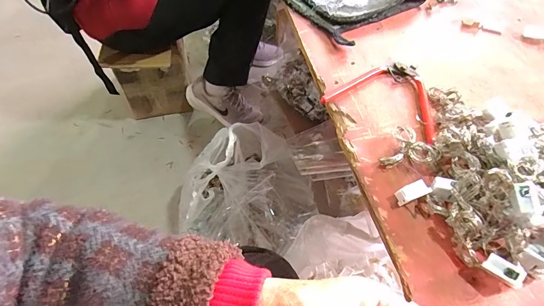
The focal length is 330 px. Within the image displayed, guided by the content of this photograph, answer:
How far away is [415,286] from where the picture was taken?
26.9 centimetres

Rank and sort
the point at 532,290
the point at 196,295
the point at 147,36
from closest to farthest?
the point at 196,295 → the point at 532,290 → the point at 147,36

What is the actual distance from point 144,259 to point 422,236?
232mm

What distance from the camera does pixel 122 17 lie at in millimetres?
760

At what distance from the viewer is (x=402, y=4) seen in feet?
1.677

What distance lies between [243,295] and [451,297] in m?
0.170

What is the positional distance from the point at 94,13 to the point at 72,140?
544 millimetres

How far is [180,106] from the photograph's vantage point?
1090 mm

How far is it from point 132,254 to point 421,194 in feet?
0.809

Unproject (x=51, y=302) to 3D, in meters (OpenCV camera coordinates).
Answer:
(-0.154, 0.104, 0.230)

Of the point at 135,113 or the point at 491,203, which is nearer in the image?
the point at 491,203

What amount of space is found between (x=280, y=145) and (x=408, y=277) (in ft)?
1.603

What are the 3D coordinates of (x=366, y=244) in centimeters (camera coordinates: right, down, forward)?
(15.7, 15.3, 55.0)

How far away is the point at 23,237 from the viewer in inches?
9.61

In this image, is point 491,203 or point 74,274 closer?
point 74,274

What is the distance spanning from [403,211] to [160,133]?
0.917m

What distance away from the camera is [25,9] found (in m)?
1.528

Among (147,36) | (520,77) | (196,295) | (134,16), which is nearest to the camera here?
(196,295)

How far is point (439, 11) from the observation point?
526 millimetres

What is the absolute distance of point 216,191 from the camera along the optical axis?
32.62 inches

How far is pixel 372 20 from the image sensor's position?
0.487 m

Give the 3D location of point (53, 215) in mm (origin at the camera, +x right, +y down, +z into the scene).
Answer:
(-173, 49, 261)

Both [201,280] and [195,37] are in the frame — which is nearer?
[201,280]
